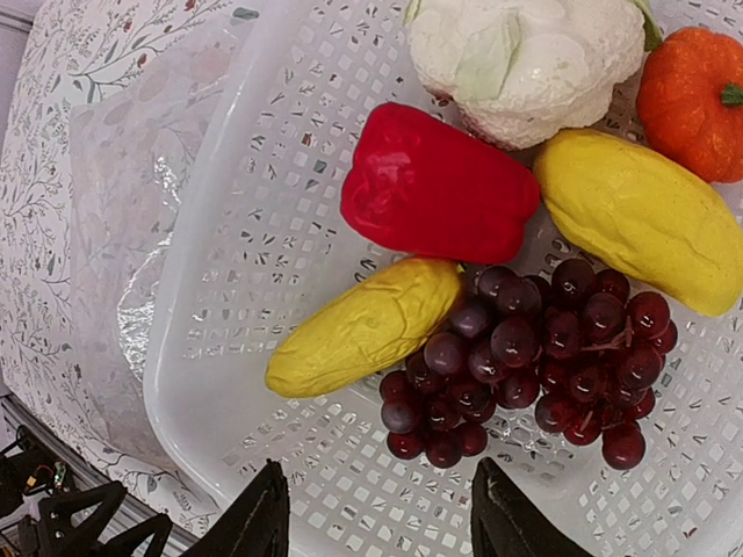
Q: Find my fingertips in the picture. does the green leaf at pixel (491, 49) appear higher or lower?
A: Higher
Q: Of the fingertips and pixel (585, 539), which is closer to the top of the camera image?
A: The fingertips
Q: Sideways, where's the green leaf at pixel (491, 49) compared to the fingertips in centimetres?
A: 4.3 cm to the right
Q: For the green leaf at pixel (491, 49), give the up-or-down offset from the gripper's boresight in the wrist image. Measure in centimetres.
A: 11.0 cm up
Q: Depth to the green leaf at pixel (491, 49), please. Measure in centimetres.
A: About 12.7 cm
